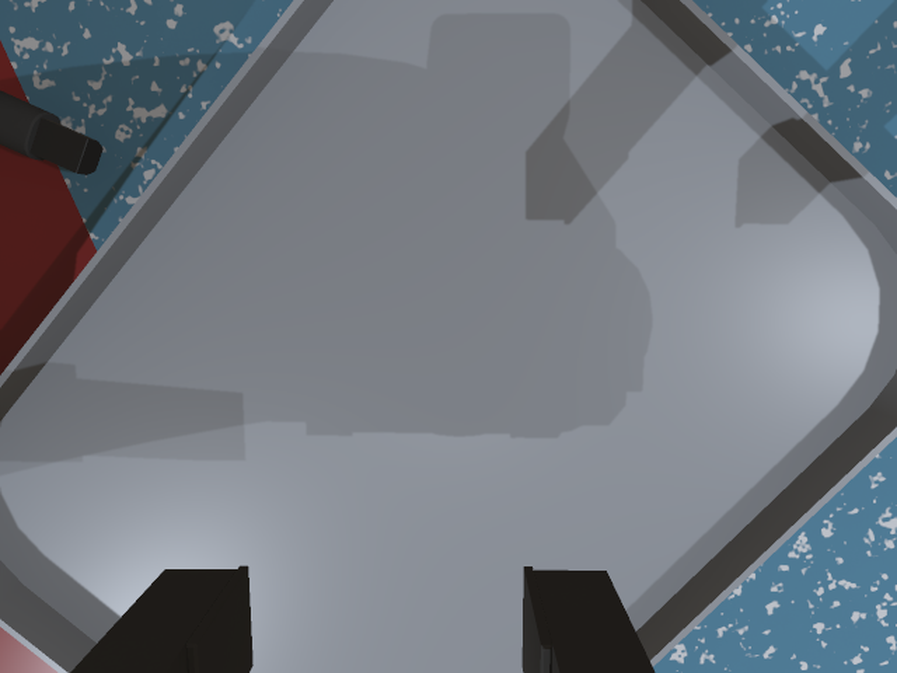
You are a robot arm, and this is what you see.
To land the fingertips on the tray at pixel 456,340, translate the gripper 1 cm to the right, 4 cm up and 11 cm forward.
The lateral and vertical move bringing the gripper in line with the plug is 12 cm to the left and 11 cm up.
To aim the arm at the spot at pixel 456,651, jog it 1 cm to the right and 8 cm down.
The left/right displacement of the spot at pixel 30,505 relative to the tool tip is 15 cm to the left.
The plug appears at a camera distance of 21 cm.
Measured left/right from the fingertips, the spot at pixel 840,310 sits 15 cm to the right.
The remaining forward travel before the fingers are even with the spot at pixel 30,505 is 11 cm.
